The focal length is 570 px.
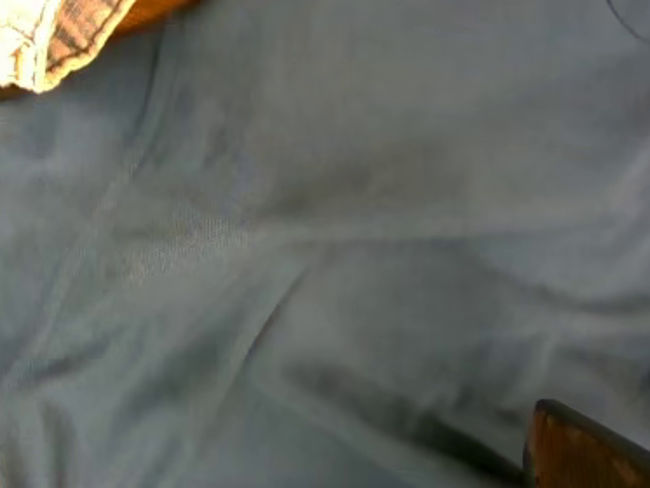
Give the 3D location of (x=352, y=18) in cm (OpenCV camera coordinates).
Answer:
(1.2, -9.7, 24.3)

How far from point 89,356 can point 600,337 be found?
263mm

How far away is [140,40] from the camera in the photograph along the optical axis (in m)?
0.216

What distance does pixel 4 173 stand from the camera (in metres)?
0.208

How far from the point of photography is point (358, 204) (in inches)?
10.28

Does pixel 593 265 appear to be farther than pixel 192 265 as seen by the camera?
Yes

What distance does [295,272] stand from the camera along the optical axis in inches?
10.12

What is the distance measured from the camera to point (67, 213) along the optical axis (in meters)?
0.219

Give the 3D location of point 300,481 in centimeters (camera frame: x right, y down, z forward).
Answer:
(-1.3, 11.6, 27.9)

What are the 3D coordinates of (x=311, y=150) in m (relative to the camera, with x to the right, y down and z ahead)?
(-0.007, -0.041, 0.248)

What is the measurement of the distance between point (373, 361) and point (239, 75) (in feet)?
0.484

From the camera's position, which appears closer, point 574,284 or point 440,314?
point 440,314

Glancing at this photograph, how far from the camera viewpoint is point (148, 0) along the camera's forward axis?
21.4 centimetres

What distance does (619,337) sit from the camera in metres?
0.328

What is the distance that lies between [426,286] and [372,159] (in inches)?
2.69

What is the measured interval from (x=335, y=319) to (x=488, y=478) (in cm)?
13.1

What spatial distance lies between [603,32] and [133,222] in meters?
0.240

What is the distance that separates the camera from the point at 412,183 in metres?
0.268

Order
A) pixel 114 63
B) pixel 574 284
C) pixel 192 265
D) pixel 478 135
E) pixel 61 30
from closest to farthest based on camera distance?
pixel 61 30, pixel 114 63, pixel 192 265, pixel 478 135, pixel 574 284

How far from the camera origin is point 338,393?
27.6 centimetres

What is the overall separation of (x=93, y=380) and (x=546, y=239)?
0.748ft

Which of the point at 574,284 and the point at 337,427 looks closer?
the point at 337,427

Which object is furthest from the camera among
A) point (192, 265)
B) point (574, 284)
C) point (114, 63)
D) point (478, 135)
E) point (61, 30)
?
point (574, 284)
